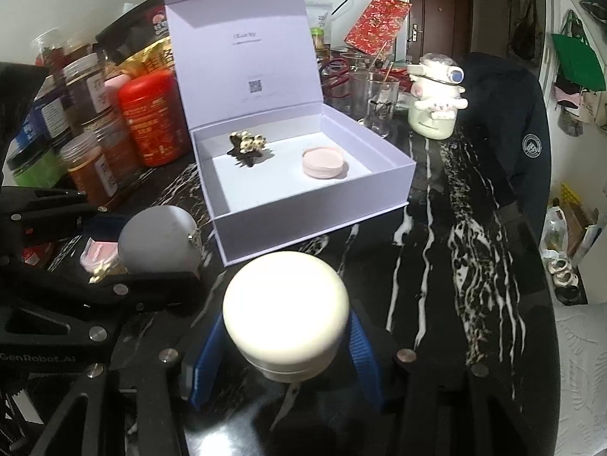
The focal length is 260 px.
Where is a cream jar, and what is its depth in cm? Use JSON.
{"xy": [286, 311], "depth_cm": 9.7}
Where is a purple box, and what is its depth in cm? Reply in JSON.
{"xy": [313, 221], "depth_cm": 25.6}
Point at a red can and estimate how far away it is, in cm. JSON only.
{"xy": [151, 119], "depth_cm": 34.2}
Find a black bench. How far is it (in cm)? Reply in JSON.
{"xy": [437, 247], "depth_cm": 24.8}
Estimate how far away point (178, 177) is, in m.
0.38
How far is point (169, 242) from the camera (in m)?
0.13
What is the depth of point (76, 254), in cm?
27.4
